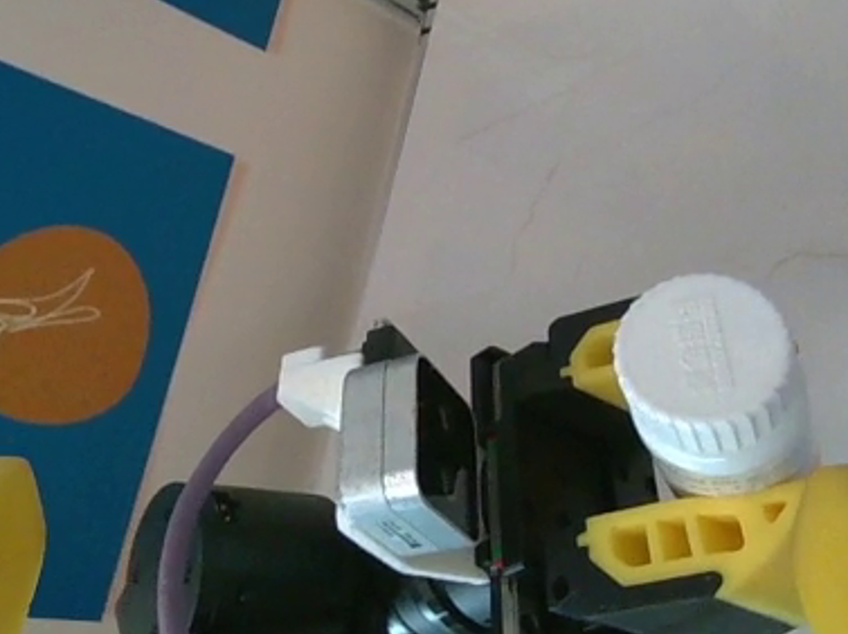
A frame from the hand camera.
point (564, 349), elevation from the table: 0.26 metres
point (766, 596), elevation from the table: 0.25 metres
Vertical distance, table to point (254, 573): 0.31 metres
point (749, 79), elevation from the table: 0.00 metres
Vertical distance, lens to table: 0.47 metres
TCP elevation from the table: 0.41 metres
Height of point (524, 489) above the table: 0.27 metres
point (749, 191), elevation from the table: 0.00 metres
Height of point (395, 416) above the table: 0.33 metres
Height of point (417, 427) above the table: 0.32 metres
